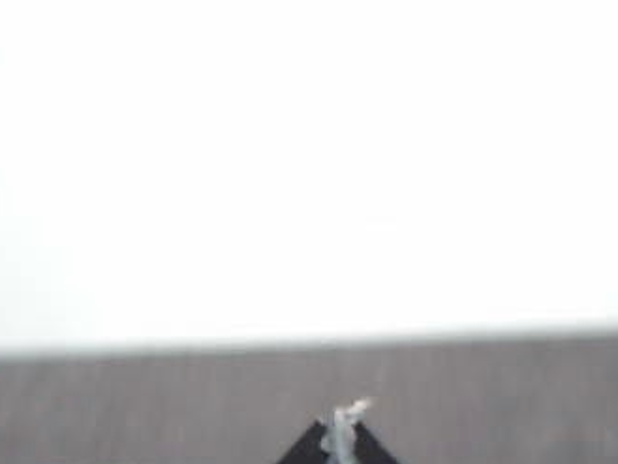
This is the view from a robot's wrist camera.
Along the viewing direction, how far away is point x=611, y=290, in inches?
About 31.2 in

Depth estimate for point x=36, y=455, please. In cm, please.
About 69.0 cm

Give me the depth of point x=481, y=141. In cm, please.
About 72.4 cm

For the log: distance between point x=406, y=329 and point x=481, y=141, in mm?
About 201 mm

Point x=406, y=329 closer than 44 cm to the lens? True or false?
False

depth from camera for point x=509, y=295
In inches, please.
About 31.3 in

